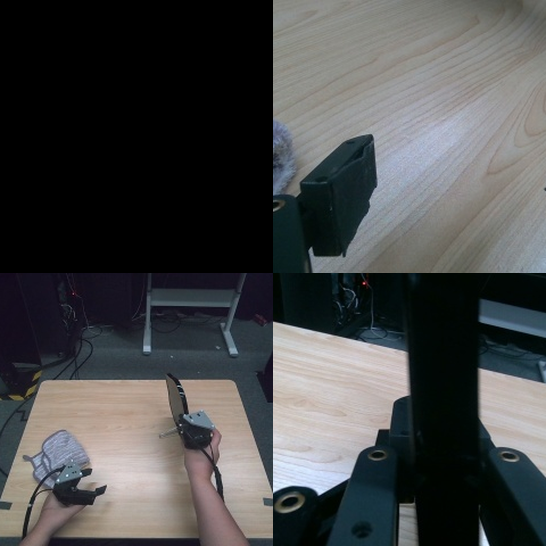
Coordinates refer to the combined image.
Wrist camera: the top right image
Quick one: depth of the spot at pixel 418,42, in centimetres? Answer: 22.4 centimetres
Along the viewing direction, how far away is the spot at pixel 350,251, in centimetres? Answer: 11.6 centimetres
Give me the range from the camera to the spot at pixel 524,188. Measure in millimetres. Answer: 137 millimetres
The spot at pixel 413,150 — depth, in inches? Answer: 5.9 inches
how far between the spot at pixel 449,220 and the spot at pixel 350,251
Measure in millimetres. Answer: 49 millimetres
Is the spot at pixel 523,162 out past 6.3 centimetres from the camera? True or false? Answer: true
